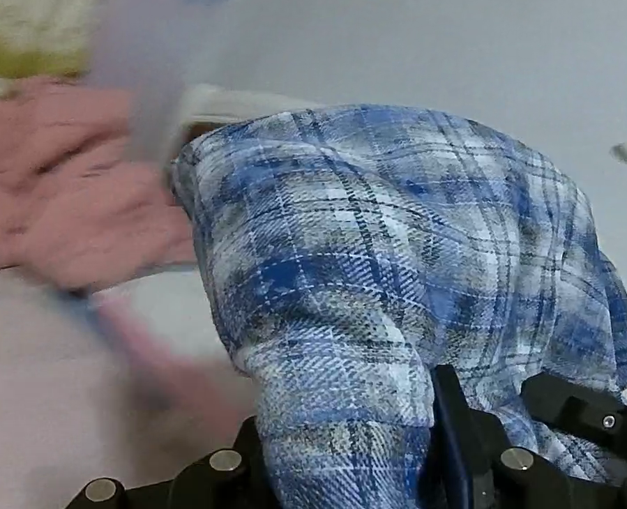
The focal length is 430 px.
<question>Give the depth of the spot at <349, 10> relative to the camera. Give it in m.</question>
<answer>Maybe 1.051 m.</answer>
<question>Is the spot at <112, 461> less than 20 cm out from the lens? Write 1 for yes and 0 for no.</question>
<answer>0</answer>
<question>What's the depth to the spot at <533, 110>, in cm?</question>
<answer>Estimated at 75.6 cm.</answer>
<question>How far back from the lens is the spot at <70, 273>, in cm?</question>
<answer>Around 69.5 cm.</answer>
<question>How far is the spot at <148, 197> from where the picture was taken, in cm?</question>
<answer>Depth: 84.2 cm.</answer>
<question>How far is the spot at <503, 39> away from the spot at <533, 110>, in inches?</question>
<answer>Straight line: 7.6 in.</answer>
